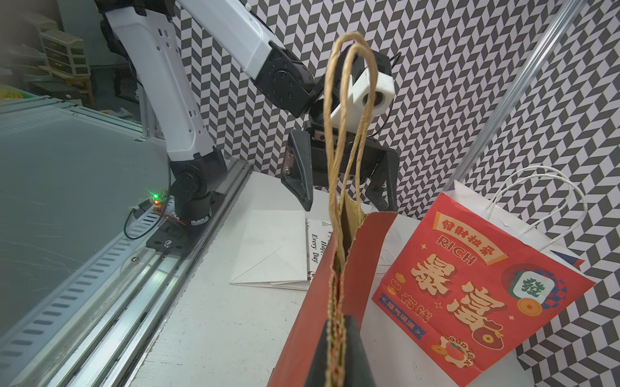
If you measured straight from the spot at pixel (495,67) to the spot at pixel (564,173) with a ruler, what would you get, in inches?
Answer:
It comes to 13.3 inches.
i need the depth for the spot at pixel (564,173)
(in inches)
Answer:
About 18.5 inches.
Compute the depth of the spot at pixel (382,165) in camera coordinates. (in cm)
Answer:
About 25.5 centimetres.
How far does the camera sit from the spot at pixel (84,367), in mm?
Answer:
That's 253 millimetres.
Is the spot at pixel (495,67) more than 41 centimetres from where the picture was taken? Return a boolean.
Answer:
true
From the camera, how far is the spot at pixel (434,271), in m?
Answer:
About 0.363 metres.
